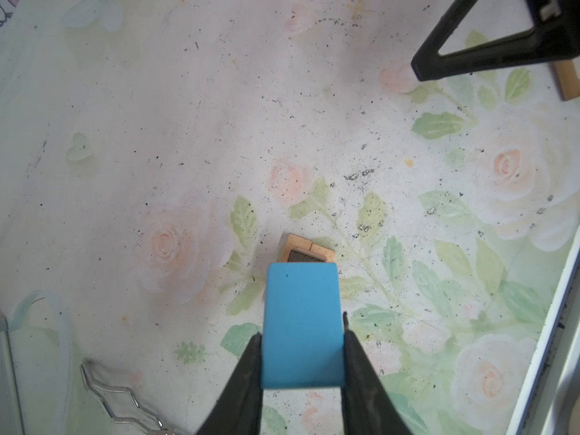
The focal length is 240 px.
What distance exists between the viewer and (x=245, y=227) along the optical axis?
0.883 ft

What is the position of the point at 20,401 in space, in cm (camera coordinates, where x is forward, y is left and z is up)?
(29.8, 30.0, -19.3)

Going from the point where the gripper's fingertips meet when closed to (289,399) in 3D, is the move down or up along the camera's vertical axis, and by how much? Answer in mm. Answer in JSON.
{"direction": "down", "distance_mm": 124}

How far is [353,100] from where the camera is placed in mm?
259

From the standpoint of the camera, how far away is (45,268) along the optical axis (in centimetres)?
30.3

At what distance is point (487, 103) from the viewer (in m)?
0.24

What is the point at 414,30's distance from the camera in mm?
253

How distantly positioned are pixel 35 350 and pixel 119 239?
15.1 cm

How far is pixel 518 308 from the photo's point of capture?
0.739ft

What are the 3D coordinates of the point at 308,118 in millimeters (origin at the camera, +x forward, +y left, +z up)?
(265, -21, 102)

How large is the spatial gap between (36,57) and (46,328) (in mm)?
314

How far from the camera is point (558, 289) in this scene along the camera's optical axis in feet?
0.73

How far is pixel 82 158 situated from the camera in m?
0.30

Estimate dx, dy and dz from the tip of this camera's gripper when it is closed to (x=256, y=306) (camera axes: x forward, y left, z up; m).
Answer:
(0.167, 0.039, -0.039)

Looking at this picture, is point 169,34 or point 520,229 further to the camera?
point 169,34

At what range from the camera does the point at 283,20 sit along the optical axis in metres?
0.28

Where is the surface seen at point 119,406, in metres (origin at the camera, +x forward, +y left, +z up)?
(0.279, 0.182, -0.189)

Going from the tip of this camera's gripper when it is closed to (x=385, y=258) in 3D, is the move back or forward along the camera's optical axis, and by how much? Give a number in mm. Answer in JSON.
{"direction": "forward", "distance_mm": 150}

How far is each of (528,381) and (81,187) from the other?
1.670ft

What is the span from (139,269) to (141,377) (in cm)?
10.7

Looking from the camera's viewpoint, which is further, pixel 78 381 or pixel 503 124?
pixel 78 381

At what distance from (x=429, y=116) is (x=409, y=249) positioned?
0.13 meters

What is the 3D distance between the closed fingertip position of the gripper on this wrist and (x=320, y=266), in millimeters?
31

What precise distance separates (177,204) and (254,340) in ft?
0.76

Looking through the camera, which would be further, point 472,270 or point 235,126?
point 235,126
